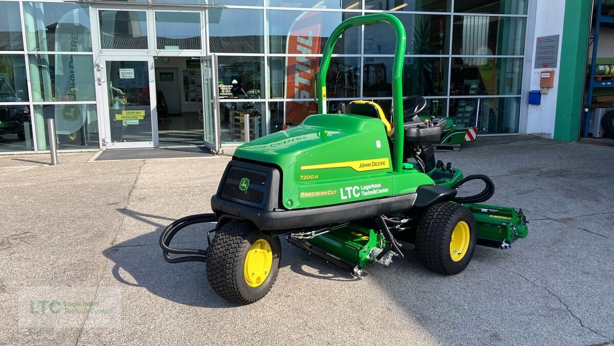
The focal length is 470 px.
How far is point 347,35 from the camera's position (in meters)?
11.7

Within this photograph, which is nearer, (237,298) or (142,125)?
(237,298)

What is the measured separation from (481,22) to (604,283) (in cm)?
1038

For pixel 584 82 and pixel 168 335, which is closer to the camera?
pixel 168 335

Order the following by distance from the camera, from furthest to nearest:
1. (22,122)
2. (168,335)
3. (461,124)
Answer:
(461,124) → (22,122) → (168,335)

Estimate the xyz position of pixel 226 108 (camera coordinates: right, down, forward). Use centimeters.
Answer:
(-194, -154, 1128)

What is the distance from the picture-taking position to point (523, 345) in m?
3.00

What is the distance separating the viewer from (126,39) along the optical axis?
34.9ft

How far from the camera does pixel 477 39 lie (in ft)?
41.8

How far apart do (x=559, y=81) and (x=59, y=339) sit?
483 inches

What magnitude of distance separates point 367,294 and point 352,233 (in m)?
0.54

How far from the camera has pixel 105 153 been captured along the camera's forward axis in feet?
34.5

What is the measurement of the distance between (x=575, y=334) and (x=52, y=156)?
902 cm

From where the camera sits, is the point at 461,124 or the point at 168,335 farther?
the point at 461,124

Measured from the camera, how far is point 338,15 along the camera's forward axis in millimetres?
11742

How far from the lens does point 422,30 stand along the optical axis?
1235 cm

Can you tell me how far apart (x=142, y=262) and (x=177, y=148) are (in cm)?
708

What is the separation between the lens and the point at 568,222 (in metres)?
5.46

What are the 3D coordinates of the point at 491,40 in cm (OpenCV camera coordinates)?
(510, -364, 1289)

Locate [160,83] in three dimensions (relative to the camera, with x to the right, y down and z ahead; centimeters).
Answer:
(-607, -371, 1934)

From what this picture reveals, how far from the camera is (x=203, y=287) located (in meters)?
3.83

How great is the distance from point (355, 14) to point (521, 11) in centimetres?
471

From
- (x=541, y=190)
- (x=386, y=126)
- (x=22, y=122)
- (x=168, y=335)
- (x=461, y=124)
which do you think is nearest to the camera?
(x=168, y=335)
